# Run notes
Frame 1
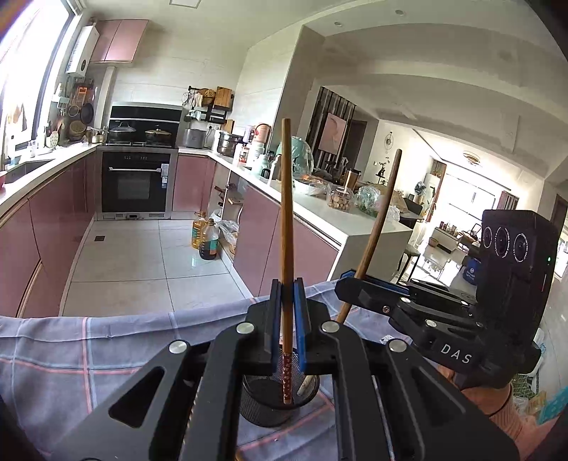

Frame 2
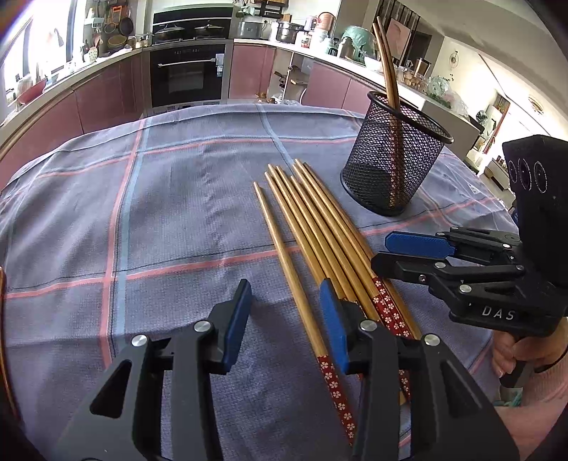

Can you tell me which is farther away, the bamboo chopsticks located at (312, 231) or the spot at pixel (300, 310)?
bamboo chopsticks located at (312, 231)
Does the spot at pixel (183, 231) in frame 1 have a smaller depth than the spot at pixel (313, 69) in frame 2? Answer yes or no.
no
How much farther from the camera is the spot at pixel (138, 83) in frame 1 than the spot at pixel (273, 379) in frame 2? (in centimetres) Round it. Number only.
158
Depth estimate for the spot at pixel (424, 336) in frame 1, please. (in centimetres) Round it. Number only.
9
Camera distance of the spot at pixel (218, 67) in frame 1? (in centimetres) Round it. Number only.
211
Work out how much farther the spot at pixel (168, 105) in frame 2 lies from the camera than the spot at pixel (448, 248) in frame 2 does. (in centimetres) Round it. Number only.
162
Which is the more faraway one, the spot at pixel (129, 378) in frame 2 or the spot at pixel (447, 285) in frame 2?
spot at pixel (447, 285) in frame 2
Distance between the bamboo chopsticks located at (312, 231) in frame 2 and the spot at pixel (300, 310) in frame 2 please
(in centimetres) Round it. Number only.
6
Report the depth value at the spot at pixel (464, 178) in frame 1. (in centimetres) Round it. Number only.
472
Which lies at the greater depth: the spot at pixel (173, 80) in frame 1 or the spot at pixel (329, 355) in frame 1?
spot at pixel (173, 80) in frame 1
